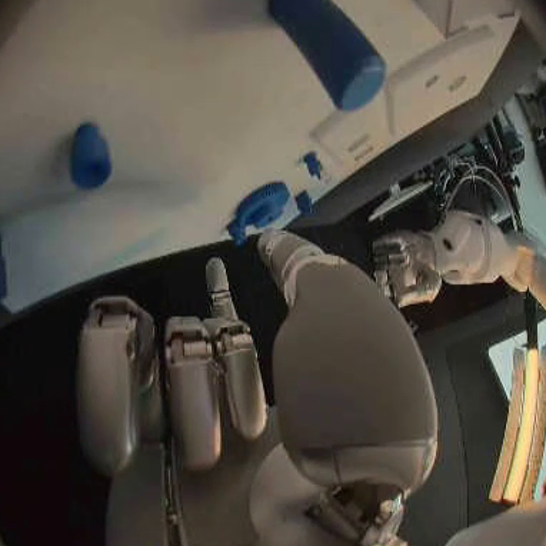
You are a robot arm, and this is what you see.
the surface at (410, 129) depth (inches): 7.5
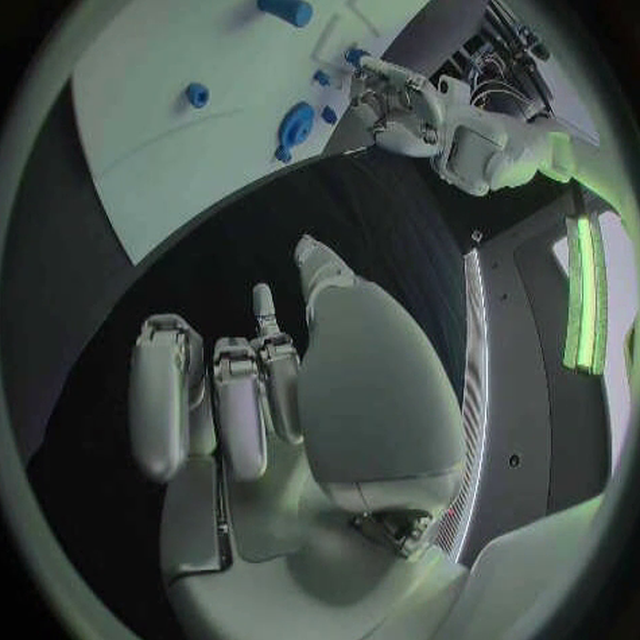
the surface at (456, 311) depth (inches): 48.6
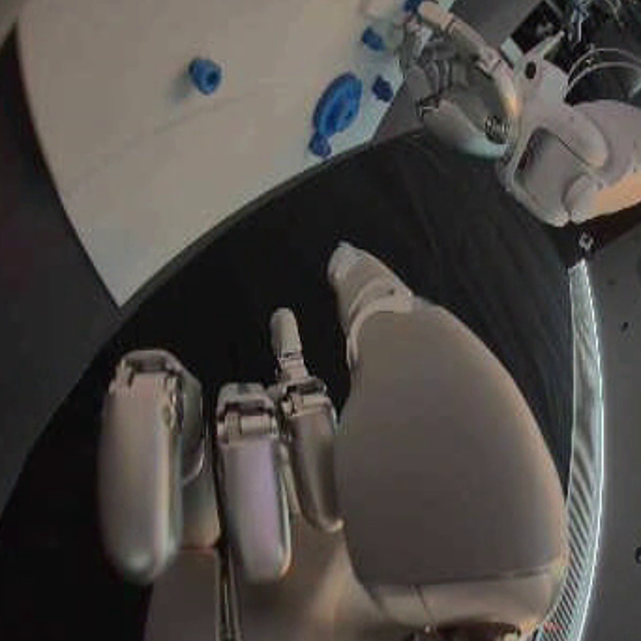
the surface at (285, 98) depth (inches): 7.1
